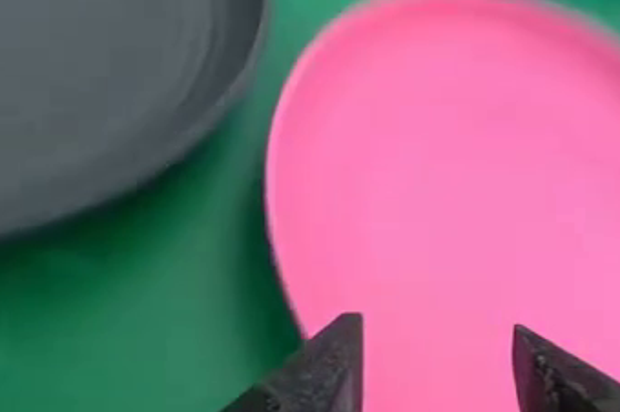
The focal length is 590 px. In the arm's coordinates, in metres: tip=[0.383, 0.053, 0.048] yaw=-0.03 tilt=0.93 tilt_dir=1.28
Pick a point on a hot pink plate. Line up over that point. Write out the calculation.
Hot pink plate: pixel (509, 186)
Spot straight below the gripper: (342, 404)
Offset right in the picture ≈ 0.057 m
Offset up in the picture ≈ 0.079 m
Picture right, in the arm's axes = (cos(yaw), sin(yaw)) = (cos(-0.03), sin(-0.03)) = (1.000, -0.030)
Picture up, in the arm's axes = (-sin(yaw), cos(yaw)) = (0.030, 1.000)
Move = offset right · picture right + offset up · picture up = 0.057 · (1.000, -0.030) + 0.079 · (0.030, 1.000) = (0.059, 0.077) m
New position = tip + move = (0.383, 0.053) + (0.059, 0.077) = (0.442, 0.130) m
Length of the move = √(0.059² + 0.077²) = 0.097 m
Lined up before the move (within 0.02 m)? 0.097 ≥ 0.02, so no
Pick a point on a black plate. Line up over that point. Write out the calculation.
Black plate: pixel (24, 35)
Spot straight below the gripper: (342, 404)
Offset right in the picture ≈ -0.101 m
Offset up in the picture ≈ 0.095 m
Picture right, in the arm's axes = (cos(yaw), sin(yaw)) = (cos(-0.03), sin(-0.03)) = (1.000, -0.030)
Picture up, in the arm's axes = (-sin(yaw), cos(yaw)) = (0.030, 1.000)
Move = offset right · picture right + offset up · picture up = -0.101 · (1.000, -0.030) + 0.095 · (0.030, 1.000) = (-0.098, 0.098) m
New position = tip + move = (0.383, 0.053) + (-0.098, 0.098) = (0.285, 0.151) m
Length of the move = √((-0.098)² + 0.098²) = 0.139 m
Lined up before the move (within 0.02 m)? 0.139 ≥ 0.02, so no
